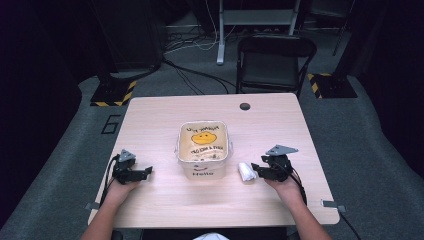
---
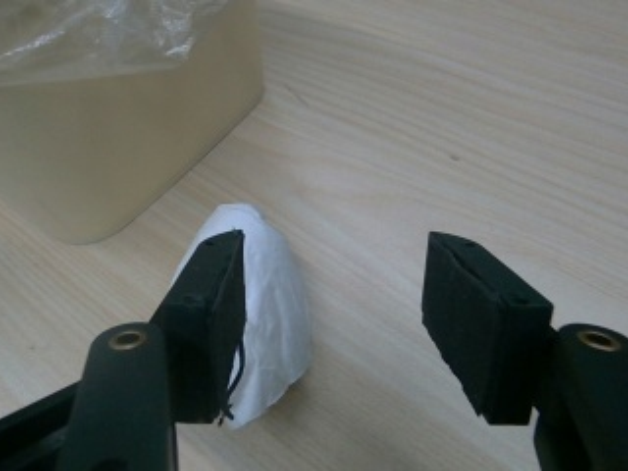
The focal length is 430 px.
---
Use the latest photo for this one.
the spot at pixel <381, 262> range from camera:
18 cm.
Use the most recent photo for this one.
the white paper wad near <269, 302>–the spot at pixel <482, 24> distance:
23 cm.
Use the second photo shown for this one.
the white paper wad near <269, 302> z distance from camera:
14 cm.
